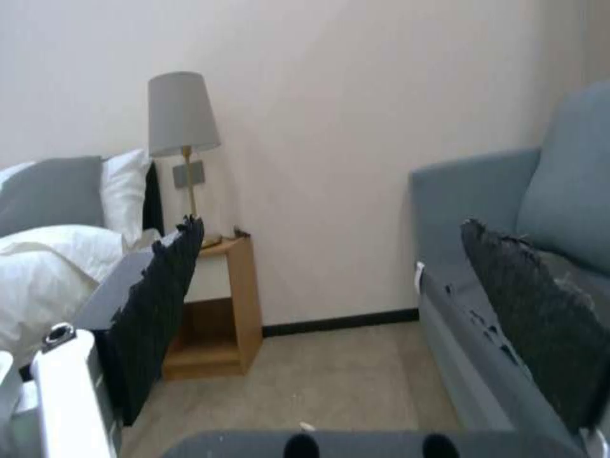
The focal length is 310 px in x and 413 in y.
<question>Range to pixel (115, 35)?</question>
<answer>63.8 in</answer>
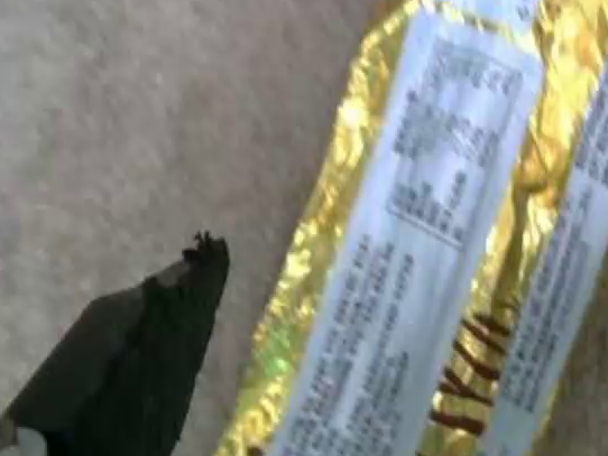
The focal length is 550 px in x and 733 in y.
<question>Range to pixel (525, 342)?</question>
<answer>4.5 in</answer>
